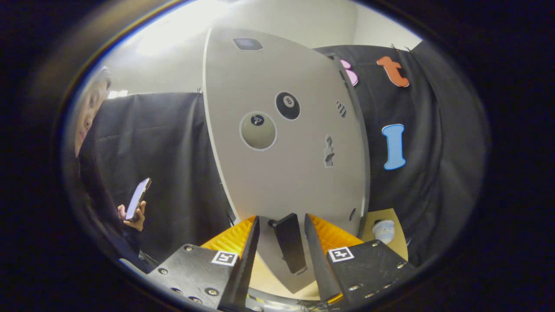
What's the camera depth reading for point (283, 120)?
Depth: 0.178 m.

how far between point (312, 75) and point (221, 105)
roughly 0.213 m

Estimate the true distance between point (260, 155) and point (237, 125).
The distance is about 0.045 m.

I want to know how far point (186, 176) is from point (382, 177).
Roughly 1.291 m in a straight line.

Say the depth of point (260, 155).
The depth is 0.154 m.

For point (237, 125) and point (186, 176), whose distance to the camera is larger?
Looks like point (186, 176).

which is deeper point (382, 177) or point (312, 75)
I'd go with point (382, 177).

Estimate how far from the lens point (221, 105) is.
Point (221, 105) sits about 0.125 m away.

